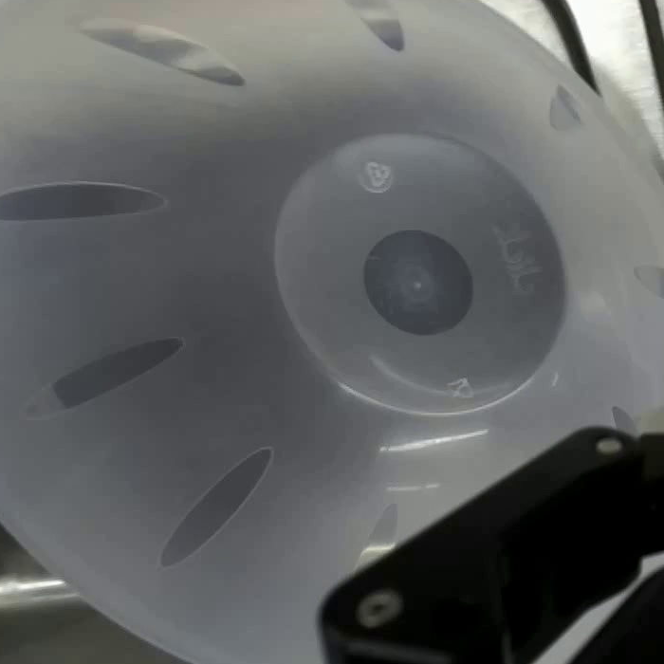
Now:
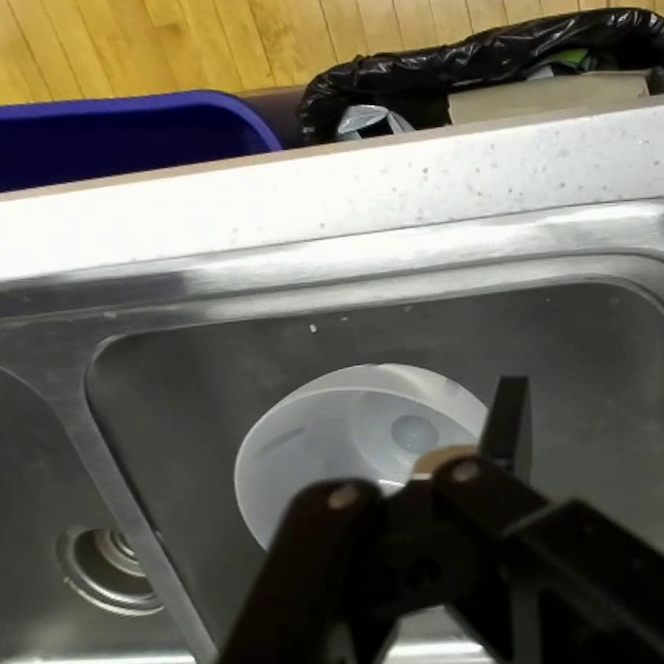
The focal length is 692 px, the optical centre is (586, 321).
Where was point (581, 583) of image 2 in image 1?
on the gripper
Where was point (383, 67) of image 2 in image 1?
out of view
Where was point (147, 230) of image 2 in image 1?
out of view
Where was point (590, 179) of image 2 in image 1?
out of view
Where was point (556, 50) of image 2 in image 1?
out of view
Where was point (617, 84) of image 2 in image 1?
out of view
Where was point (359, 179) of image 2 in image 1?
out of view
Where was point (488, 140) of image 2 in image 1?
out of view
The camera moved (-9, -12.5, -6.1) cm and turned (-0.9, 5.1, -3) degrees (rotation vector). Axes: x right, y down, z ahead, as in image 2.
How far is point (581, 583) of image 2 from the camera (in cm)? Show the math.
Match in image 1: it moves with the camera, so can't triangulate
Depth by eye ≈ 8.3 cm
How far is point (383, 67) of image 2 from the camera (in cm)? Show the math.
Match in image 1: out of view, so can't triangulate
Depth by eye ≈ 84.9 cm
